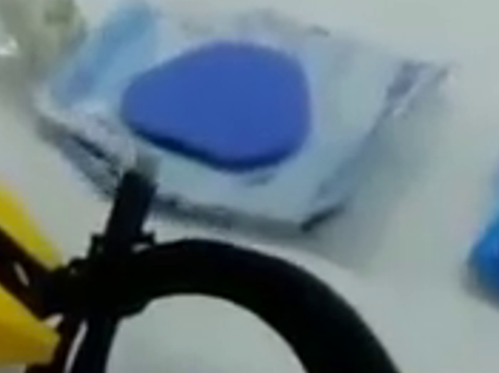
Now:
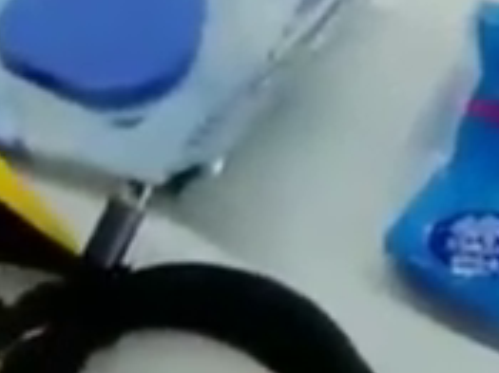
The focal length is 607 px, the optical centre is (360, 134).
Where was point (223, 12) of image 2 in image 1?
[327, 99]
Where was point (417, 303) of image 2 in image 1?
[491, 300]
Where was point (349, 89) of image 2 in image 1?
[428, 157]
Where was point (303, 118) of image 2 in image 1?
[397, 178]
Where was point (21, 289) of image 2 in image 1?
moved
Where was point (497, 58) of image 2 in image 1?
out of view
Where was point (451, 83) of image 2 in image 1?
out of view
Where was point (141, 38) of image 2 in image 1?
[260, 117]
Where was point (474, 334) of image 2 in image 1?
out of view
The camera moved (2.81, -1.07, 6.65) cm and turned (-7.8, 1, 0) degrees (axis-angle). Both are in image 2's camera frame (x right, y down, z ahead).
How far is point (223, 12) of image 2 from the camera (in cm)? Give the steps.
Match in image 1: (327, 99)
Lens distortion: small
Without the rotation = (327, 99) rotated by (7.8, -1, 0) degrees = (316, 15)
Parallax in x = 316 − 223 = 93 px
Pixels from centre = 316 − 360 = -44 px
Depth = (focal length × move right − pixels from centre × move ahead) / parallax = (607 × 2.81 − (-44) × 6.65) / 93 = (1705.67 − (-292.6)) / 93 = 1998.27 / 93 = 21.5 cm
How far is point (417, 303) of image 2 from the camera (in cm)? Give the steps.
Match in image 1: (491, 300)
Lens distortion: too large to triangulate
Depth by eye ≈ 14.0 cm
